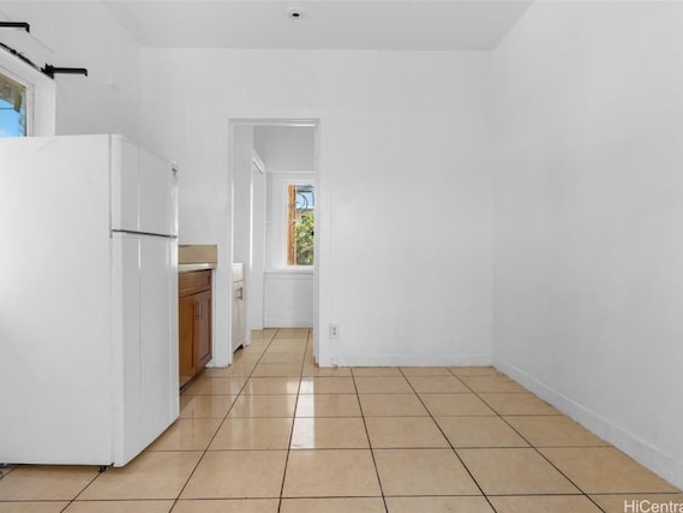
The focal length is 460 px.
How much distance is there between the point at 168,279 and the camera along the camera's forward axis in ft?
7.81

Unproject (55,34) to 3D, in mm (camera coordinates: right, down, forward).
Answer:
(-1584, -1231, 2521)

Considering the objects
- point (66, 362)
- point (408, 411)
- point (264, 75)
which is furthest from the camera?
point (264, 75)

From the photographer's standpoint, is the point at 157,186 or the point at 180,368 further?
the point at 180,368

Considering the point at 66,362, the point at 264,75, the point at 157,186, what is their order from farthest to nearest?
1. the point at 264,75
2. the point at 157,186
3. the point at 66,362

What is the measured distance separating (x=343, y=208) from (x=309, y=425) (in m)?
1.86

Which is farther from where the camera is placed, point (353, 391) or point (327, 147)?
point (327, 147)

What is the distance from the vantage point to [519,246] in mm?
3274

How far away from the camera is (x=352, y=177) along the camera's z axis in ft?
12.3

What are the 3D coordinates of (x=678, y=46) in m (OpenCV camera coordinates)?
(1.35, -0.84, 1.84)

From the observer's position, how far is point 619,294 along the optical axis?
2177 millimetres

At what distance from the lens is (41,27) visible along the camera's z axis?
239cm

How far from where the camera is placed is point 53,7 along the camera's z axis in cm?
251

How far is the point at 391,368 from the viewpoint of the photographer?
372cm

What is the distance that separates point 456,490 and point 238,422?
1.25 meters

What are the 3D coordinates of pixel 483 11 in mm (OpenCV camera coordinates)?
(974, -1684, 3147)

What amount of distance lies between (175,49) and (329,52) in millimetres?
1245

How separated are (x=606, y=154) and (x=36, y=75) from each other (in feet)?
9.67

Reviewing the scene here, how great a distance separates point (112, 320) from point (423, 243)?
2510 mm

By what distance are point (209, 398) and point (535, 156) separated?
265 centimetres

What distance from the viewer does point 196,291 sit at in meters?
3.30

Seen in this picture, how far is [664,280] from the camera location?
1.90 m

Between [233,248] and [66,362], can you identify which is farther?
[233,248]
